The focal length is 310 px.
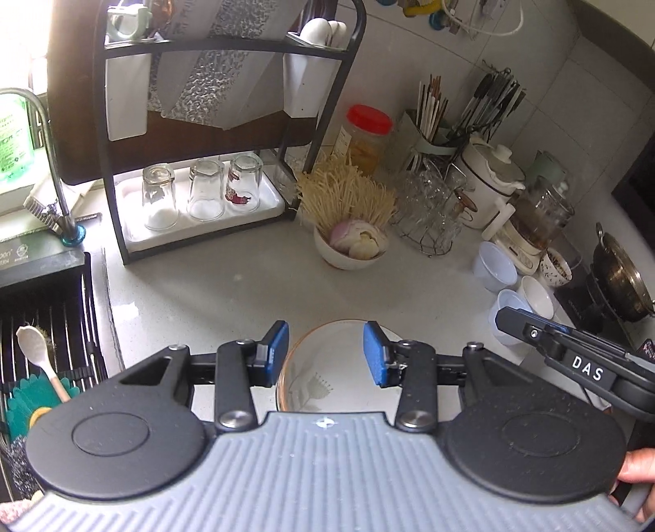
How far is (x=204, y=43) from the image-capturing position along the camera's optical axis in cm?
22.0

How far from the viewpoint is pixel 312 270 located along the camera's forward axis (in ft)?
1.57

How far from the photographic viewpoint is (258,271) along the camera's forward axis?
1.454 ft

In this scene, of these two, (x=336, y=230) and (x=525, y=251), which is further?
(x=525, y=251)

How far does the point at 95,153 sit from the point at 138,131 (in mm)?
113

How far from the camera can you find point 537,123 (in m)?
1.02

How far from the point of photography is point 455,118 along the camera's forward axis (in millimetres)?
780

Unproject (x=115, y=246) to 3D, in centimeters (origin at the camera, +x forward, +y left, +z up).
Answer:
(37.8, 31.6, 1.7)

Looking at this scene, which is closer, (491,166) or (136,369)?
(136,369)

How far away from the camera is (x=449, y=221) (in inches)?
21.57

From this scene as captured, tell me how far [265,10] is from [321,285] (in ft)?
1.24

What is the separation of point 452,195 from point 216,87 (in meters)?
0.43

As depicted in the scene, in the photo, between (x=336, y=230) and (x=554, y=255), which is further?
(x=554, y=255)

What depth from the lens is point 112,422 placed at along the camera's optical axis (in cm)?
4.8

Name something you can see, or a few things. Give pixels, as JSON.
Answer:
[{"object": "wok", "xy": [622, 278]}]

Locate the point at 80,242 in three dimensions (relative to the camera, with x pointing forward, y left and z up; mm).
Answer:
(355, 376, 23)

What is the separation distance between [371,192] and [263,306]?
24.6 centimetres

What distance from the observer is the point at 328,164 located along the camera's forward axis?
45.9 centimetres
